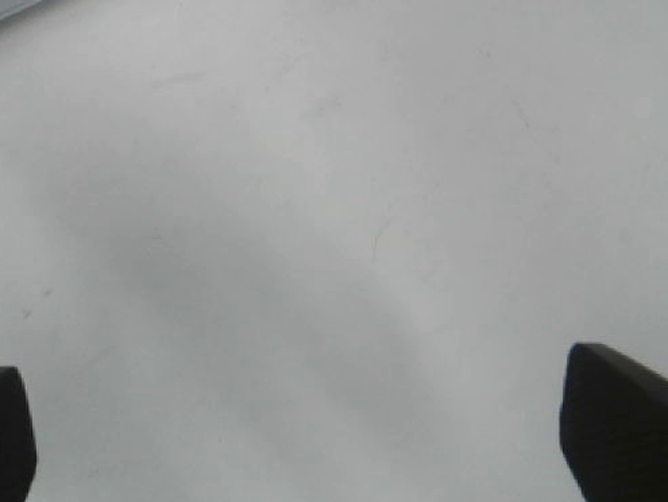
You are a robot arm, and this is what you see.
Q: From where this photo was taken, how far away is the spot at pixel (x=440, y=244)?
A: 315 mm from the camera.
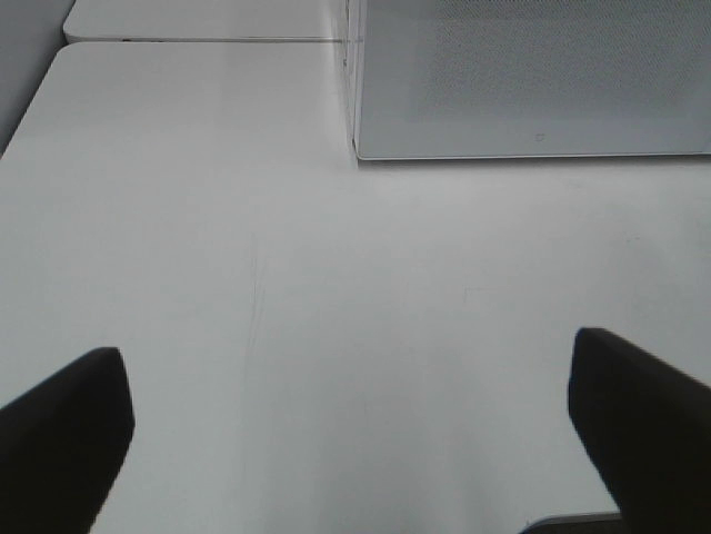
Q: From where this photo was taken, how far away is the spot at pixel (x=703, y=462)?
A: 81 mm from the camera.
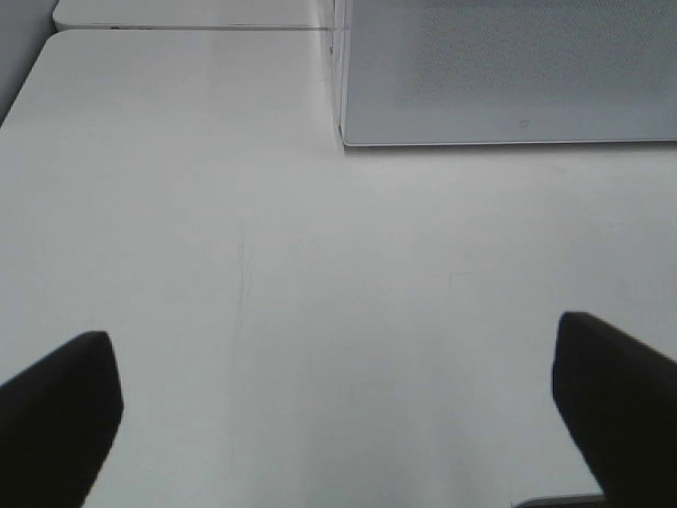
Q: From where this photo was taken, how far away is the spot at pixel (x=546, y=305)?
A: 419 mm from the camera.
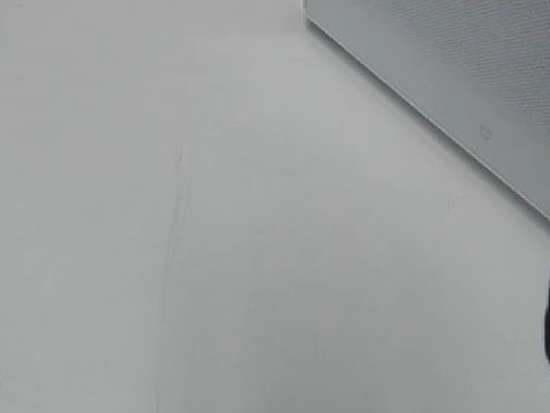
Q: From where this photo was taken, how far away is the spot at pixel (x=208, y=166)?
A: 461 mm from the camera.
